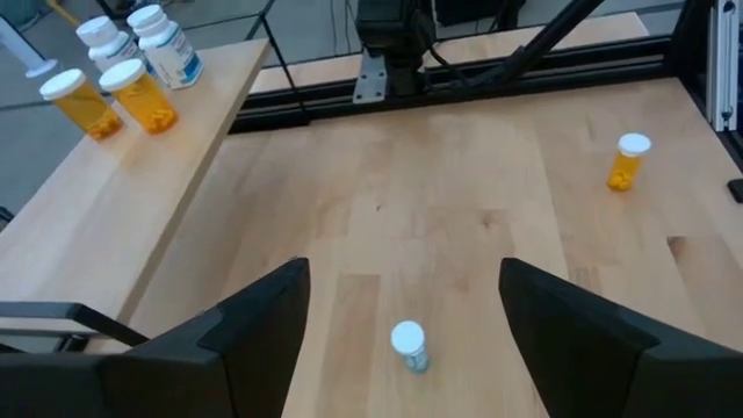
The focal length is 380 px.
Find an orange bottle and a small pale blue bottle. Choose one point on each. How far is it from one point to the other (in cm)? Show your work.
Orange bottle: pixel (626, 160), depth ≈ 37.0 cm
Small pale blue bottle: pixel (406, 347), depth ≈ 29.2 cm
Difference across the image ≈ 27.4 cm
Depth difference = 37.0 - 29.2 = 7.8 cm
Straight-line distance = √(difference across the image² + depth difference²) = √(27.4² + 7.8²) = 28.5 cm
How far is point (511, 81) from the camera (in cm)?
52.2
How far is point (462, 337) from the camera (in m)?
0.347
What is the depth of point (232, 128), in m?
0.640
